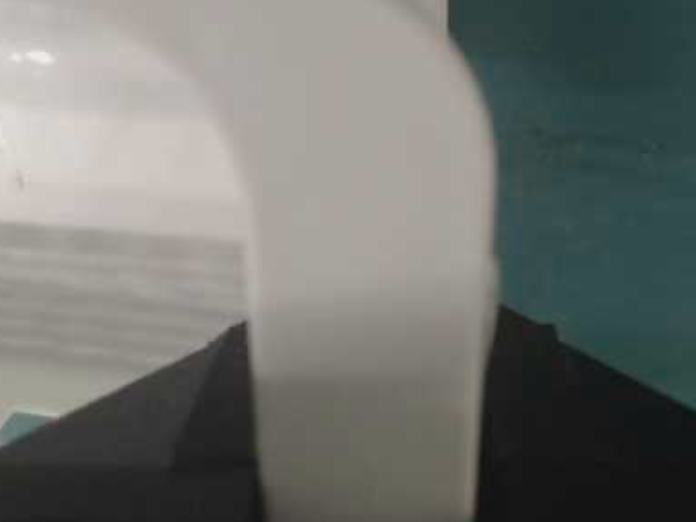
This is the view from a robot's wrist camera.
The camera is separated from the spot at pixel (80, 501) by 9 centimeters.
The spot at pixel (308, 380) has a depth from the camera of 9 centimeters.
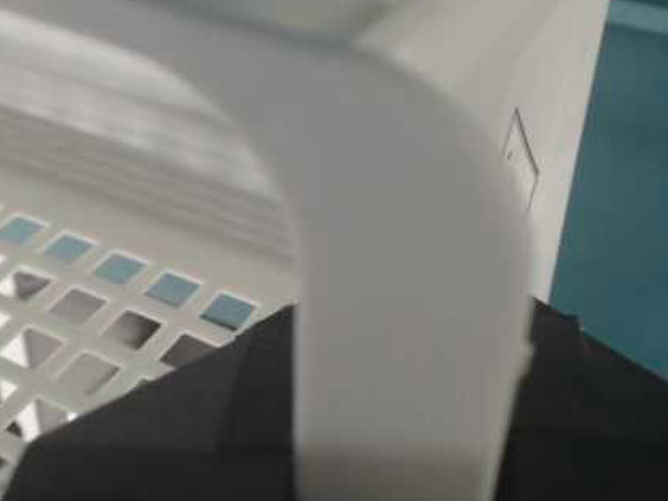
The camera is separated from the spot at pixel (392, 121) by 8 centimeters.
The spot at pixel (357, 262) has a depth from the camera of 9 centimeters.
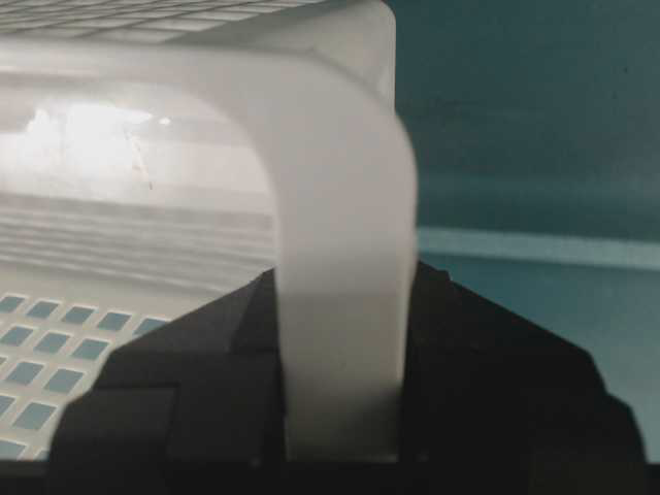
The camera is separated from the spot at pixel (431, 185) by 29 centimeters.
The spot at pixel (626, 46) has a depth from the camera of 23 centimeters.
